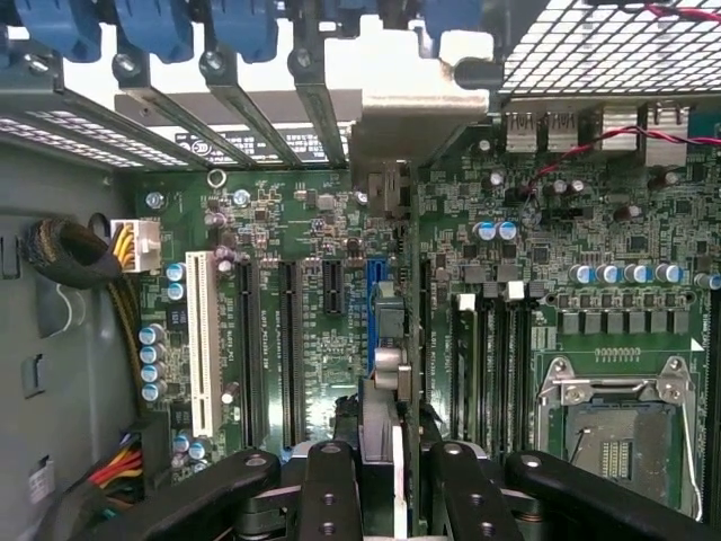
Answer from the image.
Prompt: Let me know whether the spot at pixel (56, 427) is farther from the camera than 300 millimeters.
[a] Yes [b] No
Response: b

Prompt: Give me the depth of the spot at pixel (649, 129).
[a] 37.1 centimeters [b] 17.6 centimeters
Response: b

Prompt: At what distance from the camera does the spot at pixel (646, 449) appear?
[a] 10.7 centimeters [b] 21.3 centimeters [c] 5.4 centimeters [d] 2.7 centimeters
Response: b

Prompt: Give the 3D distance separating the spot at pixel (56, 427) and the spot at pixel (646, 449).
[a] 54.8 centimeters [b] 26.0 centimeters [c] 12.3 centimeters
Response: b

